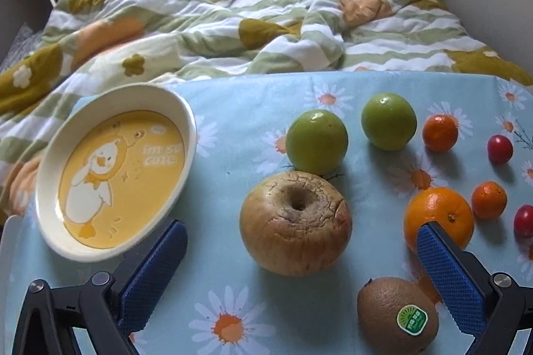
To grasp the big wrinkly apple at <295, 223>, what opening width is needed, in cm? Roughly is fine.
7cm
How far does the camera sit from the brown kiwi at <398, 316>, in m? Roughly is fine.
0.13m
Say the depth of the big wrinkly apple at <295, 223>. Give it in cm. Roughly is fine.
15cm
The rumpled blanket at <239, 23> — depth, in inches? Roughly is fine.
26in
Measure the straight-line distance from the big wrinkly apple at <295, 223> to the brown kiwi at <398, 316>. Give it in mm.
88mm
